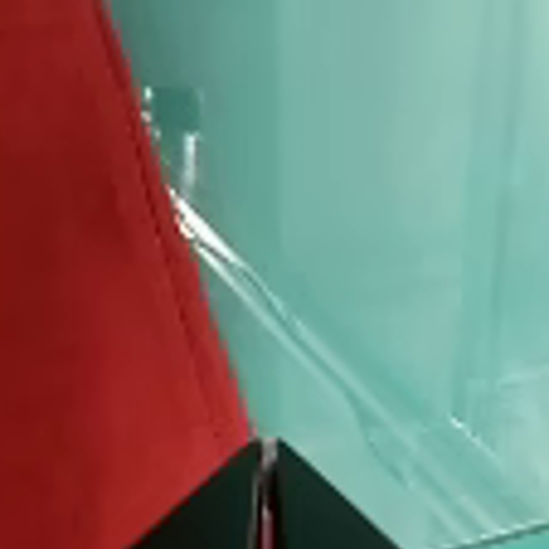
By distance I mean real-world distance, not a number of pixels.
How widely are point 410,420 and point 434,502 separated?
0.109 ft

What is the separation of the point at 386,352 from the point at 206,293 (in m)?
0.061

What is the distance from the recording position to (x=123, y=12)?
27.1cm

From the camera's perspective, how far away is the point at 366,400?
0.340 metres

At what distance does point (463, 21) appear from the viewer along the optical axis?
0.305 metres

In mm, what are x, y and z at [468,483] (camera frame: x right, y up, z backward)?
(61, -66, -366)

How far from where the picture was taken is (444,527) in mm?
369

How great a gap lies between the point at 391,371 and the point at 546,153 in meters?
0.076

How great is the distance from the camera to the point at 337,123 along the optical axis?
0.992ft

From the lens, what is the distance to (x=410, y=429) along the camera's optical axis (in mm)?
350

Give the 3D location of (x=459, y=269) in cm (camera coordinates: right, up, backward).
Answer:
(5.3, 0.1, -33.4)

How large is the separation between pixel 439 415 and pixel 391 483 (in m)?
0.026

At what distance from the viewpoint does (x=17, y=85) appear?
26.0 cm

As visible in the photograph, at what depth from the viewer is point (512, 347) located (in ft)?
1.155

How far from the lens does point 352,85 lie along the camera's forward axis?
0.300 meters

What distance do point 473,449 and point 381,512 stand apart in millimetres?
35

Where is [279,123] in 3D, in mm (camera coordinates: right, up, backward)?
(1, 38, -296)

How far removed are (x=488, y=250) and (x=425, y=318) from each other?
2.7 centimetres

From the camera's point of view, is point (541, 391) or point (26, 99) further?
point (541, 391)

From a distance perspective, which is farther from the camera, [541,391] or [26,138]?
[541,391]
